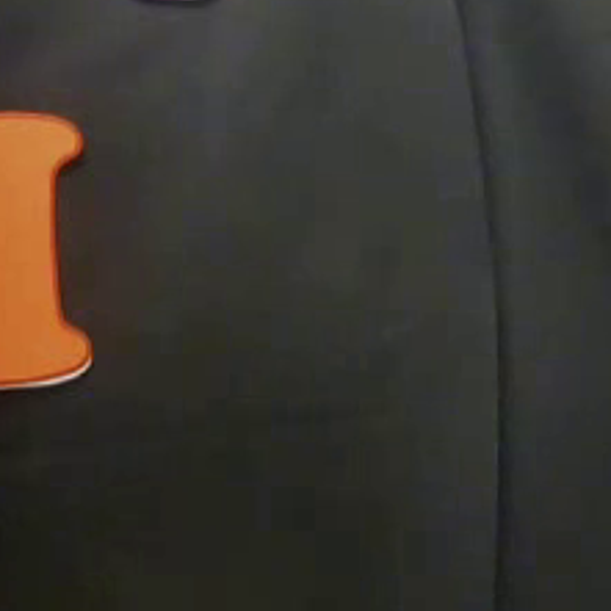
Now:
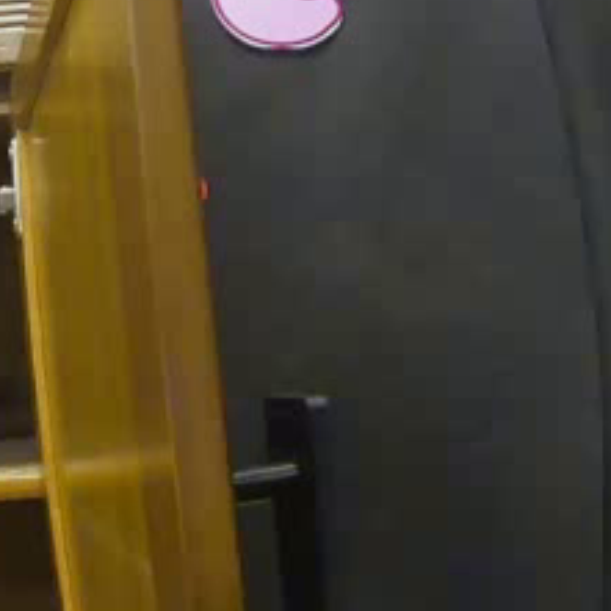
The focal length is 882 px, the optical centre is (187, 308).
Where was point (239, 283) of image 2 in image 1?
[111, 244]
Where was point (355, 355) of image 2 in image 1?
[233, 324]
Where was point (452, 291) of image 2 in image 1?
[340, 259]
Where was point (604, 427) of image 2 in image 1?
[501, 408]
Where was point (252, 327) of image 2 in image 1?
[124, 291]
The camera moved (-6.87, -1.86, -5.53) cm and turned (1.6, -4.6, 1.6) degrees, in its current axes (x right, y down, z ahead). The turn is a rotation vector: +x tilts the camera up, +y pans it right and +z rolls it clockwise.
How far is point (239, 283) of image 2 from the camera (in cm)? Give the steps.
In image 1: (111, 244)
Lens distortion: too large to triangulate
Depth: about 103.7 cm
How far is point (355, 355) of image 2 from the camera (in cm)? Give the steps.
In image 1: (233, 324)
Lens distortion: too large to triangulate
Depth: about 103.3 cm
